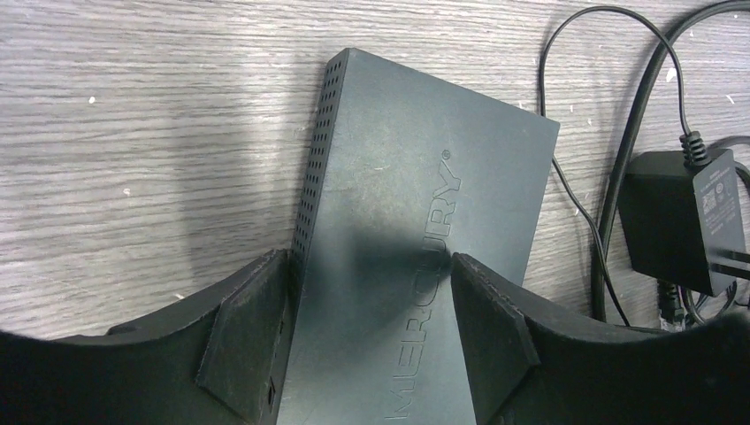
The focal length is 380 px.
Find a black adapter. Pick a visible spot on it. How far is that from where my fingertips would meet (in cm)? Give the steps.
Where the fingertips would meet: pixel (368, 260), depth ~ 14.9 cm
Black adapter: pixel (678, 205), depth ~ 18.9 cm
Forward = object depth - fingertip depth = 18.9 - 14.9 = 4.0 cm
Right of the fingertips ~ 15.5 cm
Down from the fingertips ~ -2.2 cm
Distance = sqrt(forward**2 + right**2 + down**2) = sqrt(4.0**2 + 15.5**2 + (-2.2)**2) = 16.2 cm
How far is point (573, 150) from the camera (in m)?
0.202
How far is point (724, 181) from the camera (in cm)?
18.7
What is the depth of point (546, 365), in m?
0.069
